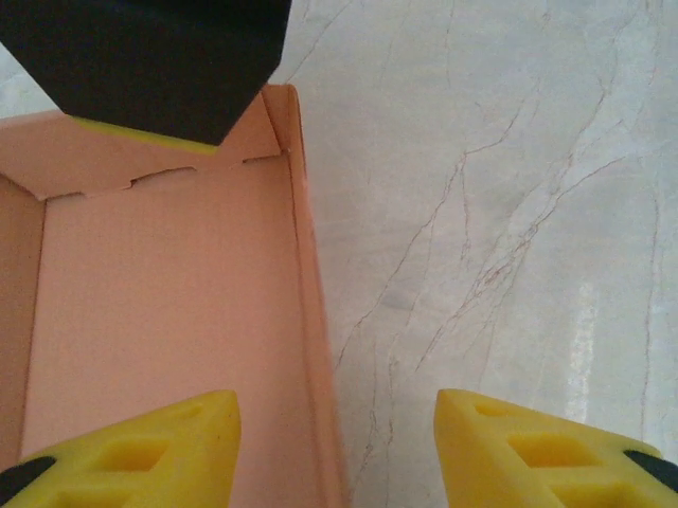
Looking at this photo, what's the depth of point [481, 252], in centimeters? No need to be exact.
roughly 15 cm
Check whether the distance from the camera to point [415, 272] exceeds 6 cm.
yes
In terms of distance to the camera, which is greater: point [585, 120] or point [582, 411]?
point [585, 120]
